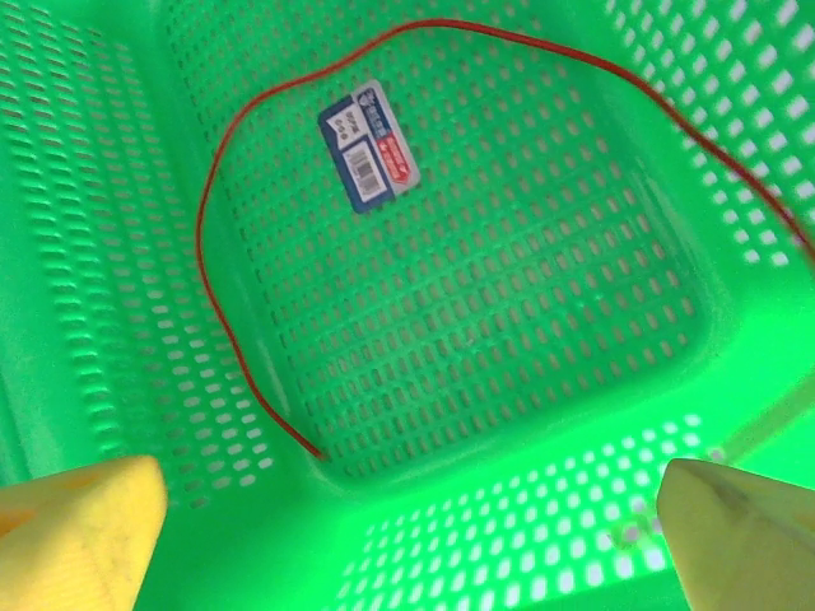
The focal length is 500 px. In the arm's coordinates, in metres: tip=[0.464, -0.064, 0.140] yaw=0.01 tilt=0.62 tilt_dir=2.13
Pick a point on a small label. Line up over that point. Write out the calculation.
Small label: pixel (368, 159)
Where the gripper would land: (509, 403)
Gap right in the image ≈ -0.062 m
Gap up in the image ≈ 0.105 m
Image right, in the arm's axes = (cos(yaw), sin(yaw)) = (cos(0.01), sin(0.01)) = (1.000, 0.010)
Image up, in the arm's axes = (-sin(yaw), cos(yaw)) = (-0.010, 1.000)
Move = gap right × image right + gap up × image up = -0.062 × (1.000, 0.010) + 0.105 × (-0.010, 1.000) = (-0.063, 0.104) m
Goal = tip + move = (0.464, -0.064) + (-0.063, 0.104) = (0.401, 0.040) m
Length of the move = √((-0.063)² + 0.104²) = 0.122 m
Lined up already (within 0.02 m)? 0.122 ≥ 0.02, so no
